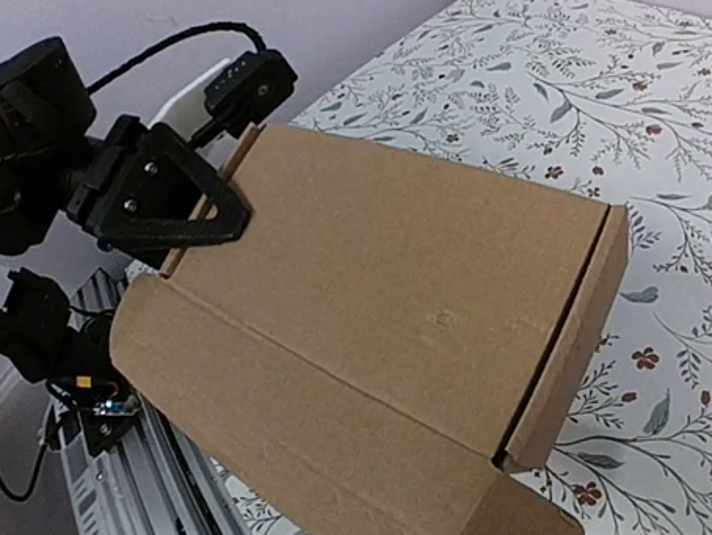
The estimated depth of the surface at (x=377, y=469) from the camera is 159 mm.
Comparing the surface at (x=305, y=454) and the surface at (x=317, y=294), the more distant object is the surface at (x=317, y=294).
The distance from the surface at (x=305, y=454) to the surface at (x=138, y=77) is 609 mm.
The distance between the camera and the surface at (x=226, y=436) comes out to 188 mm.
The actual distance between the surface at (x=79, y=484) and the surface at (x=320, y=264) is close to 432 mm.
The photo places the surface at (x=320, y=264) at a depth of 207 mm.
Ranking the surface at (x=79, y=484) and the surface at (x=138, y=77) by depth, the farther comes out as the surface at (x=138, y=77).
